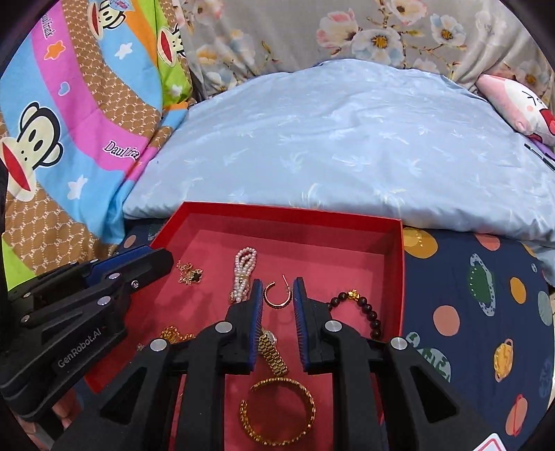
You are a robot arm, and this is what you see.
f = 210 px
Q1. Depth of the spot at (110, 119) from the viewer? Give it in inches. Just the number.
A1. 14.5

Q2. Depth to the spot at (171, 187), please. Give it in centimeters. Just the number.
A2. 29.7

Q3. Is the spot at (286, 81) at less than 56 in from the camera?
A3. Yep.

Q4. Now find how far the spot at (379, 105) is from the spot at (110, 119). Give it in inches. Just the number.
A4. 26.3

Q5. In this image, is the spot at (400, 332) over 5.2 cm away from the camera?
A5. Yep.

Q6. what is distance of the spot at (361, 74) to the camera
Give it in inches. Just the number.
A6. 23.2

